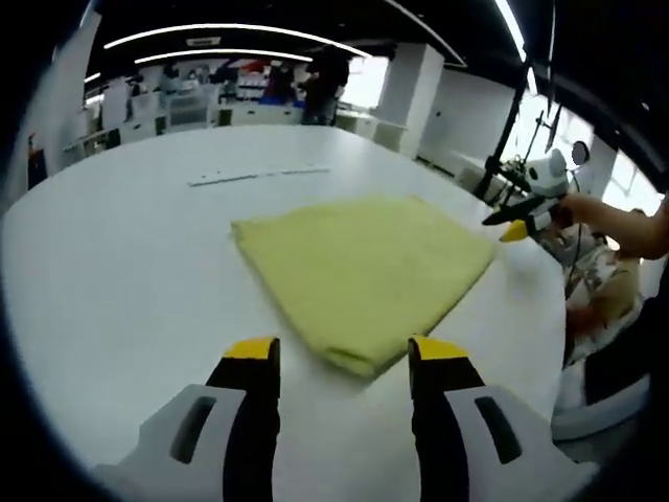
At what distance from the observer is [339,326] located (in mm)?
166

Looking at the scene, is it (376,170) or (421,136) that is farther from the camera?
(421,136)

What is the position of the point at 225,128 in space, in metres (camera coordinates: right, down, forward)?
(-0.468, -0.463, 0.694)

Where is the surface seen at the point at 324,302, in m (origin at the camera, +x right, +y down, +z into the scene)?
(-0.016, 0.047, 0.181)

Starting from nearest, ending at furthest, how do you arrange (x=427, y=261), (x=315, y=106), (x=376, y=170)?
1. (x=427, y=261)
2. (x=376, y=170)
3. (x=315, y=106)

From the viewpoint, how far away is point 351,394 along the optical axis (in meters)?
0.13

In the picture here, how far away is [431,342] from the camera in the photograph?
9.5cm

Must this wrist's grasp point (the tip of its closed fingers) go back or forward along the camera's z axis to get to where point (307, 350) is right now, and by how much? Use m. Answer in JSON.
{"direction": "forward", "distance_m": 0.023}

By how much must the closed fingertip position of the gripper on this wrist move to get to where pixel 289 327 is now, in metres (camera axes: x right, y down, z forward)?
(-0.040, 0.013, 0.035)

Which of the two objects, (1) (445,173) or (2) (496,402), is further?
(1) (445,173)

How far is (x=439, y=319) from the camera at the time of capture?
0.20 metres

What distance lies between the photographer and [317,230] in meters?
0.26

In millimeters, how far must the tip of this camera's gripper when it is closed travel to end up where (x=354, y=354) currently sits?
26

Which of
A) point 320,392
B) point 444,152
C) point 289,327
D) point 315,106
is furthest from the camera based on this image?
point 444,152

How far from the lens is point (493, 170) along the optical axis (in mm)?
682

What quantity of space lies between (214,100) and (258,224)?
83.42 inches

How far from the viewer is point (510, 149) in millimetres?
3197

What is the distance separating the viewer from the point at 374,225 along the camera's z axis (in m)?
0.30

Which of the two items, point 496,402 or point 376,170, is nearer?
point 496,402

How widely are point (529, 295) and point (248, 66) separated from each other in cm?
643.4

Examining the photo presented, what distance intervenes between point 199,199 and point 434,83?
500.6 centimetres

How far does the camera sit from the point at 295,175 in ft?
1.32

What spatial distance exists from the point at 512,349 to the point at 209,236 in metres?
0.36

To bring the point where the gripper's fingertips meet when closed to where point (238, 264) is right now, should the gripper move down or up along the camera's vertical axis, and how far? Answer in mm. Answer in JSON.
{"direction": "up", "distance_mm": 33}

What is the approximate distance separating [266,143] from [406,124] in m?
4.07

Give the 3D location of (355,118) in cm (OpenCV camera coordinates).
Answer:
(15.2, -163.2, 252.6)

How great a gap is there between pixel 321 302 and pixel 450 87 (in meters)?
5.59
